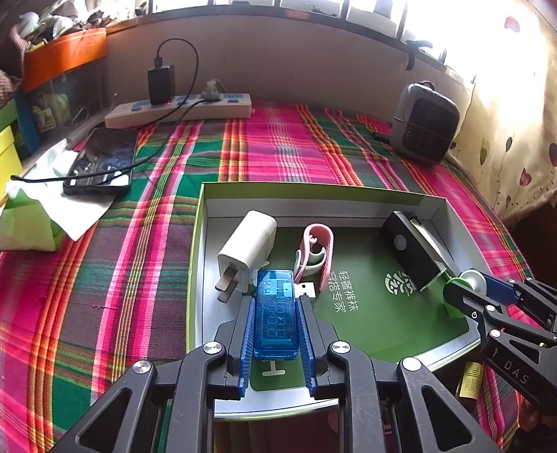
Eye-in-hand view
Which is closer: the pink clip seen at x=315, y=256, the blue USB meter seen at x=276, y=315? the blue USB meter
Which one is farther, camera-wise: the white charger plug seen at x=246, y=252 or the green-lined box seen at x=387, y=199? the green-lined box
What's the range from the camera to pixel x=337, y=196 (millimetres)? 185 millimeters
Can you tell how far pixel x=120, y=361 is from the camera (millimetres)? 97 millimeters
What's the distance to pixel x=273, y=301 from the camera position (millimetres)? 122 millimeters
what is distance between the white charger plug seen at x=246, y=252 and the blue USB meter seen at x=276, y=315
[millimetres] 37 millimeters
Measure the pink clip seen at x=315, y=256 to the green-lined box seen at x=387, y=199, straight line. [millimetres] 96 millimeters
